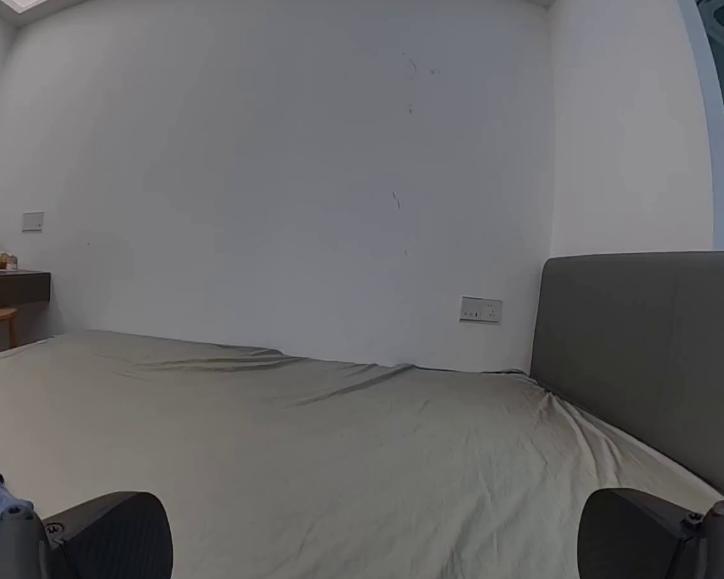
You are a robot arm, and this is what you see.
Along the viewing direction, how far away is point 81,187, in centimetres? 134.5
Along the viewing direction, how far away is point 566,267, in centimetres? 120.4
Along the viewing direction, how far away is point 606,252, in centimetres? 104.5
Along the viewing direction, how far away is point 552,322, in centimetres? 127.0
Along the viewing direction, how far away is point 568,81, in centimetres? 127.3
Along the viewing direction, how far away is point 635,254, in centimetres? 84.4
